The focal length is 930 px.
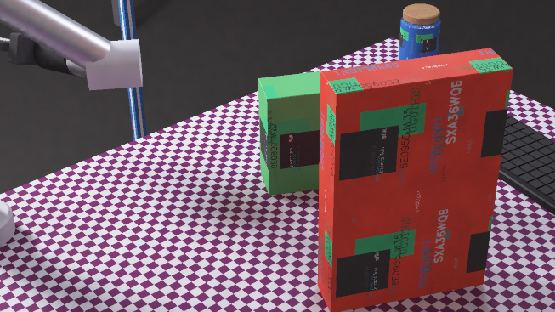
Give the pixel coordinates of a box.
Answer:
[409, 176]

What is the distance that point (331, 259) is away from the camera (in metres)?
1.097

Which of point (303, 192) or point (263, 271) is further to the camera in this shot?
point (303, 192)

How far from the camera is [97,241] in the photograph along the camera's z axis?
1.270 meters

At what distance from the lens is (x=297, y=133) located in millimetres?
1312

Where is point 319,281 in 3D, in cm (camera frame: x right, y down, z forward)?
(5.3, 15.9, 117.4)

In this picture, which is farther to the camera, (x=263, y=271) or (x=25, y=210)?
(x=25, y=210)

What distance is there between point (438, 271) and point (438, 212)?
3.59 inches

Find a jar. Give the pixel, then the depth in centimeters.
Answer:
(419, 31), 163.9 centimeters

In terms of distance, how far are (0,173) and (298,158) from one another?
1730 mm

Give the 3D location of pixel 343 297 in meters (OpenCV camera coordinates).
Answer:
(0.081, 0.172, 1.132)

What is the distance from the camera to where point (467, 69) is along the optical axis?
1.021m

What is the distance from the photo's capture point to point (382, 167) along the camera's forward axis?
1.044 meters

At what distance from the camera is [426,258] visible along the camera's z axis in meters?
1.135

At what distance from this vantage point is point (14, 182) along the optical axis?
278.4 cm

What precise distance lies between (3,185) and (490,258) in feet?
6.209

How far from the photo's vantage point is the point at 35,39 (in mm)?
1235

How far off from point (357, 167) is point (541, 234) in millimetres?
373
